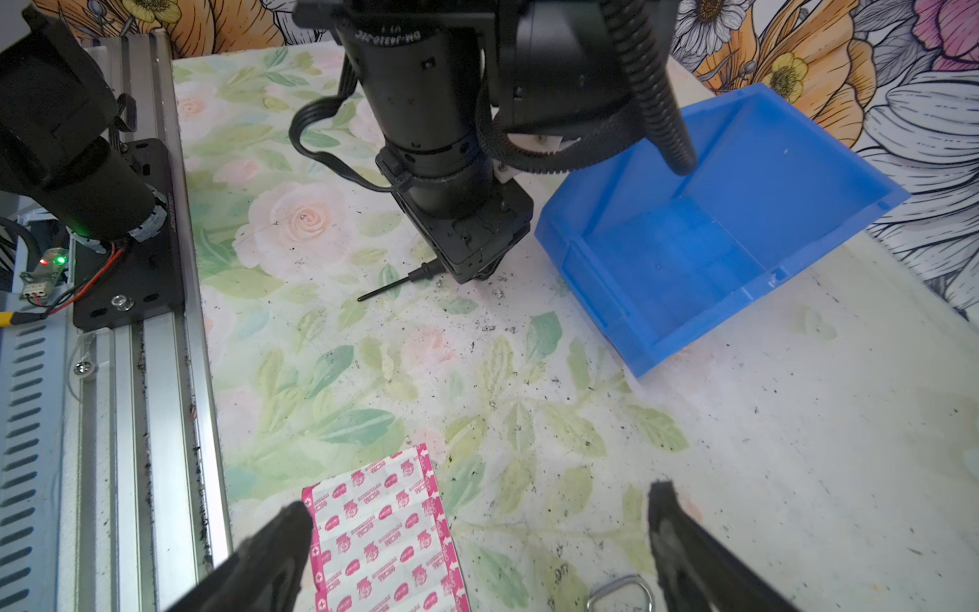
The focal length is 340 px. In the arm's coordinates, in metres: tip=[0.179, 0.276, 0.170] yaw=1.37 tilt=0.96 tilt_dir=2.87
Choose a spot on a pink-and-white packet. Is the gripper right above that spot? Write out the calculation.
Pink-and-white packet: pixel (381, 534)
Spot straight below the gripper: (455, 517)
Error right in the picture ≈ -0.048 m
Error up in the picture ≈ -0.008 m
Picture right, in the arm's axes = (cos(yaw), sin(yaw)) = (cos(1.37), sin(1.37)) = (0.199, 0.980)
Picture up, in the arm's axes = (-sin(yaw), cos(yaw)) = (-0.980, 0.199)
Move = error right × picture right + error up × picture up = -0.048 × (0.199, 0.980) + (-0.008) × (-0.980, 0.199) = (-0.002, -0.049) m
Goal = tip + move = (0.179, 0.276) + (-0.002, -0.049) = (0.177, 0.227) m
Length of the move = √((-0.002)² + (-0.049)²) = 0.049 m
Lined up (within 0.02 m)? 0.049 ≥ 0.02, so no
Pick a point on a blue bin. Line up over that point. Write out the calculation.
Blue bin: pixel (715, 222)
Spot straight below the gripper: (455, 517)
Error right in the picture ≈ 0.290 m
Error up in the picture ≈ 0.274 m
Picture right, in the arm's axes = (cos(yaw), sin(yaw)) = (cos(1.37), sin(1.37)) = (0.199, 0.980)
Picture up, in the arm's axes = (-sin(yaw), cos(yaw)) = (-0.980, 0.199)
Move = error right × picture right + error up × picture up = 0.290 × (0.199, 0.980) + 0.274 × (-0.980, 0.199) = (-0.211, 0.339) m
Goal = tip + move = (0.179, 0.276) + (-0.211, 0.339) = (-0.032, 0.615) m
Length of the move = √((-0.211)² + 0.339²) = 0.399 m
Lined up before the move (within 0.02 m)? 0.399 ≥ 0.02, so no
